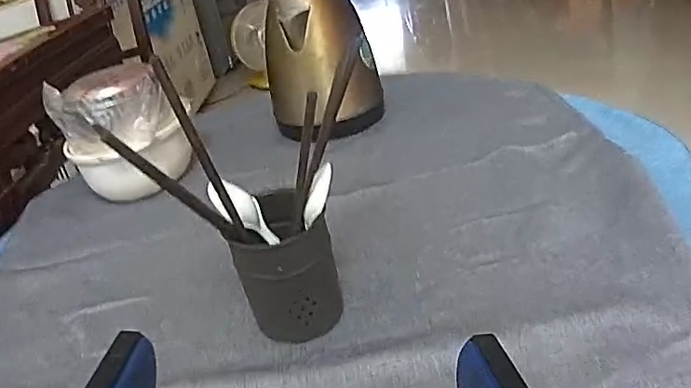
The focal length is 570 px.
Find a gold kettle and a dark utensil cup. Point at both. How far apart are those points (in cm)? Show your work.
Gold kettle: pixel (309, 18), depth: about 70.5 cm
Dark utensil cup: pixel (289, 282), depth: about 42.2 cm
Difference in the image plane: about 28.6 cm
Depth difference = 70.5 - 42.2 = 28.3 cm
Distance = sqrt(difference in the image plane^2 + depth difference^2) = sqrt(28.6^2 + 28.3^2) = 40.2 cm
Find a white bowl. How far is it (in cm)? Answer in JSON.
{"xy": [107, 173], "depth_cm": 70.4}
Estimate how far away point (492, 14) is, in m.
3.347
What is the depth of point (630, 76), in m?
2.181
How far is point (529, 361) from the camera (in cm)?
37.8
